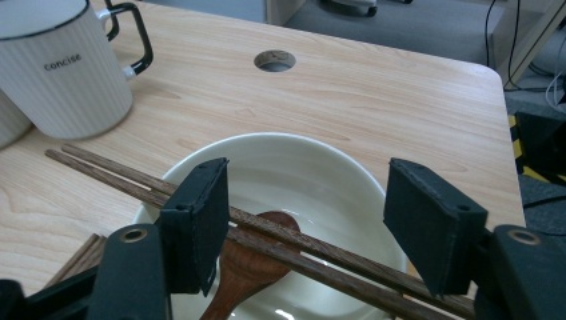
**Question:** How do the spot at pixel [144, 87] and the spot at pixel [58, 58] compare, which is closer to the camera?
A) the spot at pixel [58, 58] B) the spot at pixel [144, 87]
**Answer:** A)

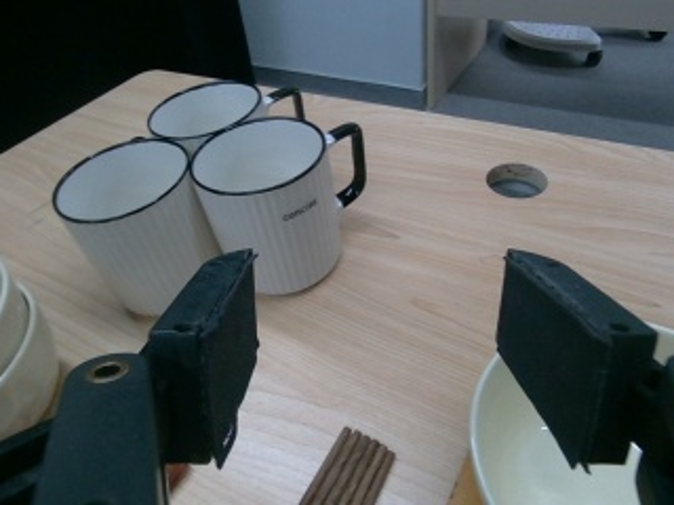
**Question:** How do the spot at pixel [72, 93] and the spot at pixel [369, 423] compare, which is closer to the camera?
A) the spot at pixel [369, 423] B) the spot at pixel [72, 93]
**Answer:** A)

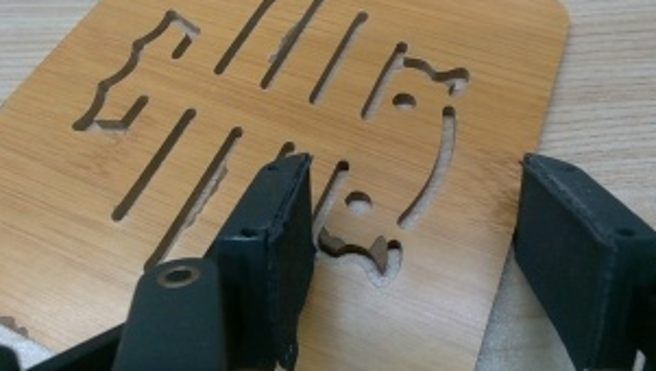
**Question:** How do the spot at pixel [247, 330] and the spot at pixel [66, 330] compare, which is closer to the camera?
A) the spot at pixel [247, 330] B) the spot at pixel [66, 330]
**Answer:** A)

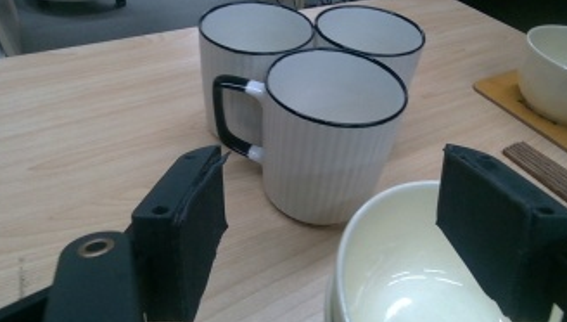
**Question:** How do the spot at pixel [303, 57] and the spot at pixel [346, 23] compare, which is closer to the camera?
A) the spot at pixel [346, 23] B) the spot at pixel [303, 57]
**Answer:** B)

